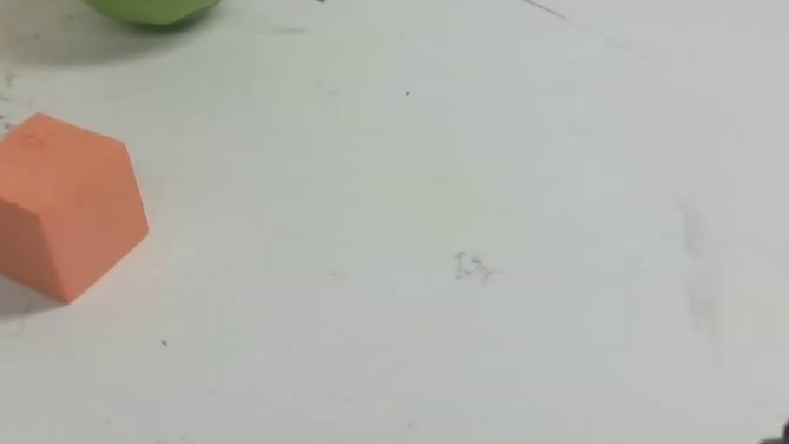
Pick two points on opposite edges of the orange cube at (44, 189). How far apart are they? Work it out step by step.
Actual span ≈ 4.9 cm
Edge pixels: (7, 134), (102, 275)
Apparent span = sqrt((102 - 7)^2 + (275 - 134)^2) = 170 px
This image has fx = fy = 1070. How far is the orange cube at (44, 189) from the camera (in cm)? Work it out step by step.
Distance = focal length * actual span / apparent span = 1070 * 4.9 / 170 = 30.8 cm
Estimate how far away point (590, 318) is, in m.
0.296
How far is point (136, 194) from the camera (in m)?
0.320
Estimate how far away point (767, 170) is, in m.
0.337
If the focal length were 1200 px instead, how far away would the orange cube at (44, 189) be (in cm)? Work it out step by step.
Distance = focal length * actual span / apparent span = 1200 * 4.9 / 170 = 34.6 cm
